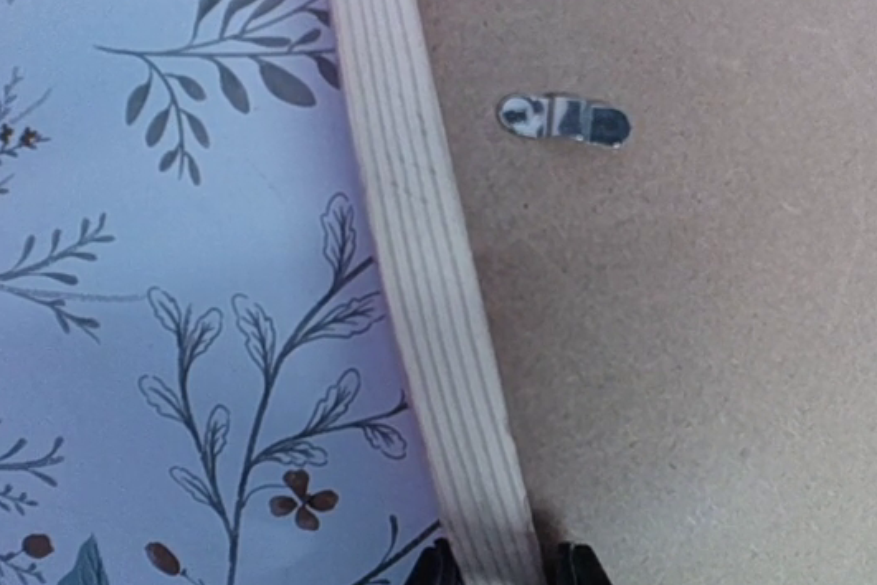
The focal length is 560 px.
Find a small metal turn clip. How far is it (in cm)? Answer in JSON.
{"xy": [527, 114], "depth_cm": 9.9}
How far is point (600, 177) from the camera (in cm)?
10.4
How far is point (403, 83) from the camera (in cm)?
8.6
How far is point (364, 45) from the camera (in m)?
0.087
